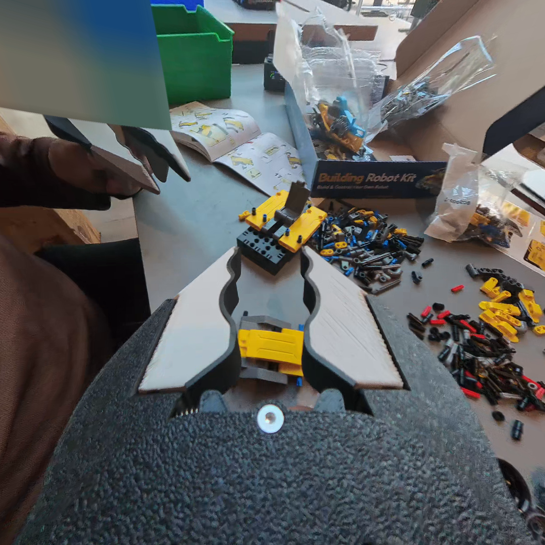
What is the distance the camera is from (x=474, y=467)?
1.88 inches

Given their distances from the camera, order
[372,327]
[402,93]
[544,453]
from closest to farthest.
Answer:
[372,327]
[544,453]
[402,93]

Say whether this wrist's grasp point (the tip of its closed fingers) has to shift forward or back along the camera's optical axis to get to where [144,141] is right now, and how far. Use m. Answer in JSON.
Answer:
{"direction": "forward", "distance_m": 0.085}

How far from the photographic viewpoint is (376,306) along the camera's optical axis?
90 millimetres

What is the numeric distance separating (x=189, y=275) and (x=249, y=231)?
0.09 m

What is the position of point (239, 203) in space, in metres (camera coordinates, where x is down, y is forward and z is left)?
(-0.099, 0.326, 0.046)

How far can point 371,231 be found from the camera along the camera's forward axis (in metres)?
0.32

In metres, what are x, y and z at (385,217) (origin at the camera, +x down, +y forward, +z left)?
(-0.077, 0.321, -0.158)

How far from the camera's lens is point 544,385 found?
214mm

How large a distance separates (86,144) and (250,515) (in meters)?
0.27

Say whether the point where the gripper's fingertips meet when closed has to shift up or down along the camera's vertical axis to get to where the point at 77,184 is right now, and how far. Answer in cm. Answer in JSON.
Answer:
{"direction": "up", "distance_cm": 9.7}

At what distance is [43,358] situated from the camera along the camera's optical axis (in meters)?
0.23

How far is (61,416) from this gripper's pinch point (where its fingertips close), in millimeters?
275

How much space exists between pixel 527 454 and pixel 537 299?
0.18 m

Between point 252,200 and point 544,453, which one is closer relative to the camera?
point 544,453

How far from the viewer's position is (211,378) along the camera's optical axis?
6.6cm

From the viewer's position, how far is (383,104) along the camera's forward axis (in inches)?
16.85

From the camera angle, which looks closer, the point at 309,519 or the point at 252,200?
the point at 309,519

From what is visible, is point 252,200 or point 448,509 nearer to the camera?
point 448,509

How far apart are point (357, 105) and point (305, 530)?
0.47 meters

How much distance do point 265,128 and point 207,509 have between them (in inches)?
20.38

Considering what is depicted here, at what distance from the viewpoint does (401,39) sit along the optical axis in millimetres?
3445

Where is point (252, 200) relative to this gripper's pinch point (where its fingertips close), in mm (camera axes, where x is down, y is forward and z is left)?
(-91, 179, 29)

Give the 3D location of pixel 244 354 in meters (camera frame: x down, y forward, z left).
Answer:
(0.072, 0.200, 0.024)

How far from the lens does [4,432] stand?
0.605 ft

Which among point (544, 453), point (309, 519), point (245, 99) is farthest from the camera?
point (245, 99)

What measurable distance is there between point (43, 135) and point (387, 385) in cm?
153.6
